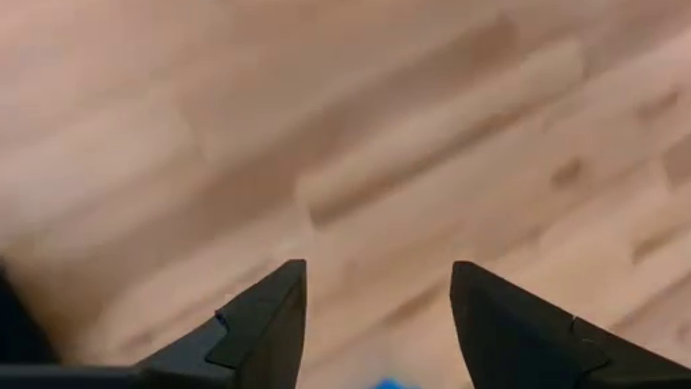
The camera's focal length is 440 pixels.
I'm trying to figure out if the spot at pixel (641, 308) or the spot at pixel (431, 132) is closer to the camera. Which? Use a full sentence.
Of the two, the spot at pixel (641, 308) and the spot at pixel (431, 132), the one nearest the camera is the spot at pixel (431, 132).
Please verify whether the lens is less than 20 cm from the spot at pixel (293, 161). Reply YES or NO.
NO
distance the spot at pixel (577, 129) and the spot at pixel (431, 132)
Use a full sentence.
The segment joining the spot at pixel (577, 129) and the spot at pixel (431, 132) has a length of 14.7 cm.
